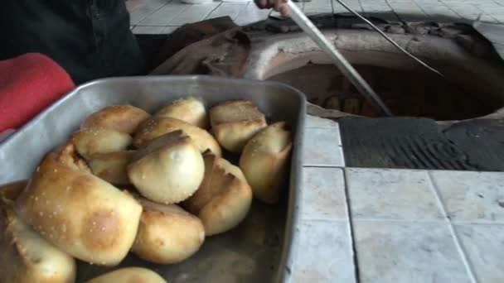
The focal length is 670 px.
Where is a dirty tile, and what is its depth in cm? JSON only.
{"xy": [392, 194], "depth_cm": 78.0}
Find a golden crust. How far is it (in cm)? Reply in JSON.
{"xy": [79, 213], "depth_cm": 54.1}
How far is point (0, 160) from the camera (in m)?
0.623
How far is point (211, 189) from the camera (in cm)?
61.6
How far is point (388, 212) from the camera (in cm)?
75.4
